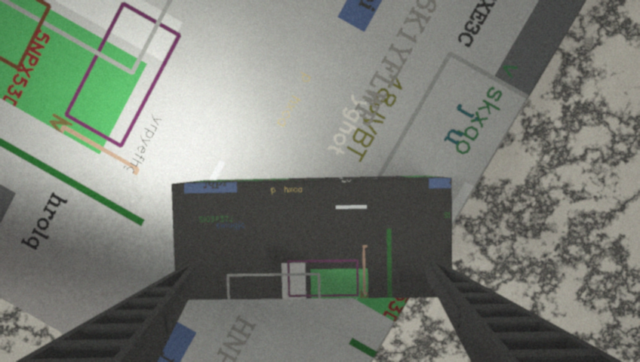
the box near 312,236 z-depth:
6.7 in.
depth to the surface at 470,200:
43.2 in.
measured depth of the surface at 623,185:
42.5 in.
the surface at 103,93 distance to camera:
8.6 in.
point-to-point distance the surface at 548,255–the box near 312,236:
47.2 in.
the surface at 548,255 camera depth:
43.2 in.
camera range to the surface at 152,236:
8.8 in.
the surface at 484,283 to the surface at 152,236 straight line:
44.6 in.
